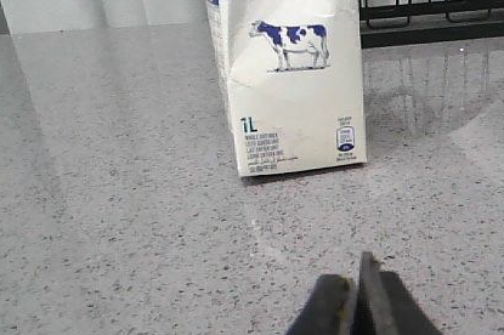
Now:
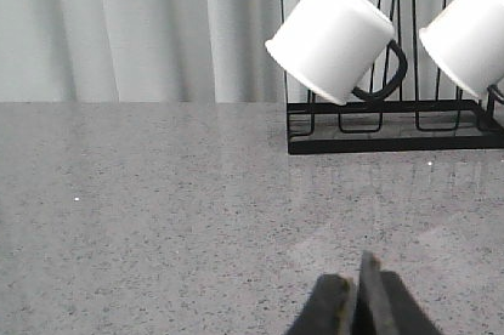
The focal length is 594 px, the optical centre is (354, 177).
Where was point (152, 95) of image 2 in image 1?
[180, 15]
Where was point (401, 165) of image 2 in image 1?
[432, 54]
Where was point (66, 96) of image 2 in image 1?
[97, 22]
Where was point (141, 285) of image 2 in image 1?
[179, 158]
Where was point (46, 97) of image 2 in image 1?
[78, 25]
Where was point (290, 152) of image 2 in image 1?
hidden
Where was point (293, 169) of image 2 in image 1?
hidden
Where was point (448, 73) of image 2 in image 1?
out of view
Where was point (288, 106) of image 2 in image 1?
hidden
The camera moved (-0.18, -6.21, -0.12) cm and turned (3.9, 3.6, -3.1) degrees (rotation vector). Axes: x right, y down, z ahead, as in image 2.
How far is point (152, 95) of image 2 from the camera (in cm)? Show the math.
In image 1: (180, 15)
Lens distortion: small
With the camera's turn undone = (180, 15) rotated by (-3.9, -3.6, 3.1) degrees = (150, 45)
Parallax in y = 45 − 95 = -50 px
Pixels from centre = 45 − 177 = -132 px
Depth = (focal length × move down − pixels from centre × move ahead) ÷ parallax = (594 × (-6.21) − (-132) × (-0.12)) ÷ (-50) = (-3688.74 − 15.84) ÷ (-50) = -3704.58 ÷ (-50) = 74.1 cm
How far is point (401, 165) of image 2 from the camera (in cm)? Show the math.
In image 1: (432, 54)
Lens distortion: small
With the camera's turn undone = (432, 54) rotated by (-3.9, -3.6, 3.1) degrees = (399, 100)
Parallax in y = 100 − 165 = -65 px
Pixels from centre = 100 − 177 = -77 px
Depth = (focal length × move down − pixels from centre × move ahead) ÷ parallax = (594 × (-6.21) − (-77) × (-0.12)) ÷ (-65) = (-3688.74 − 9.24) ÷ (-65) = -3697.98 ÷ (-65) = 56.9 cm
